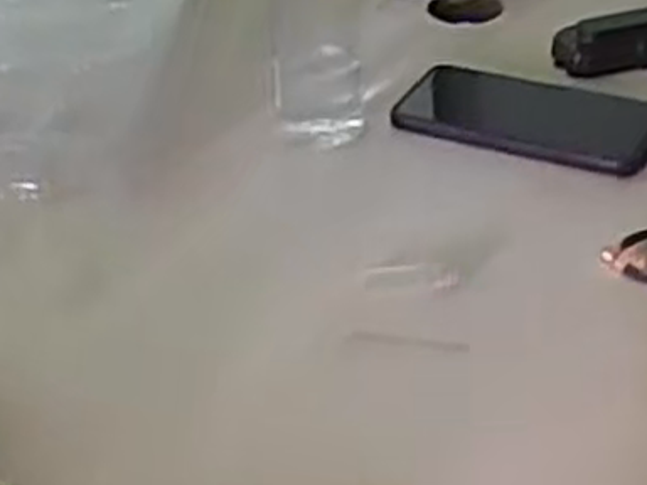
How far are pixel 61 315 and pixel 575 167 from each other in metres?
0.330

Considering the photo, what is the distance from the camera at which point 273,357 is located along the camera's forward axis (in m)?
0.628

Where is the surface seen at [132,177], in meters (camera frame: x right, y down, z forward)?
(-0.118, -0.040, 0.715)

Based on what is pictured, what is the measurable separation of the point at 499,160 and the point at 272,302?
0.614 ft

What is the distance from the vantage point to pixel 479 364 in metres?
0.590

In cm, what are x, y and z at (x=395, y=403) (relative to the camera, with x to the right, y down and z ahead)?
(3.7, 8.2, 59.0)

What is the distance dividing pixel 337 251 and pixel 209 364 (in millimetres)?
99

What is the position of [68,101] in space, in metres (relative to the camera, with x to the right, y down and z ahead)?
(-0.165, -0.090, 0.750)

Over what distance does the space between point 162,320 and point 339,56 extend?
0.779 feet

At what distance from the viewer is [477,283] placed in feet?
2.088

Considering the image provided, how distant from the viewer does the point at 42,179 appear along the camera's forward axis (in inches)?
28.21

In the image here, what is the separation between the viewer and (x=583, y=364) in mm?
592

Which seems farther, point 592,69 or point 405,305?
point 592,69

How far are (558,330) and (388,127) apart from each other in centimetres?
23.5

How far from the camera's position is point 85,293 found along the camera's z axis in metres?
0.657

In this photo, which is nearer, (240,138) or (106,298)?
(106,298)

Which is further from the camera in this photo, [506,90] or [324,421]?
[506,90]

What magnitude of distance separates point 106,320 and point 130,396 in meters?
0.052

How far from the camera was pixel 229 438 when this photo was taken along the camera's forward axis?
1.957ft

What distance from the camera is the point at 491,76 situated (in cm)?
82.5

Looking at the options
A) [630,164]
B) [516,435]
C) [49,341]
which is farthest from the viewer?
[630,164]

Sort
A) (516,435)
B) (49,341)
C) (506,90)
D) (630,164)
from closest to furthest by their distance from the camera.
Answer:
(516,435)
(49,341)
(630,164)
(506,90)

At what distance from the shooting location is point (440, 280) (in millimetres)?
638
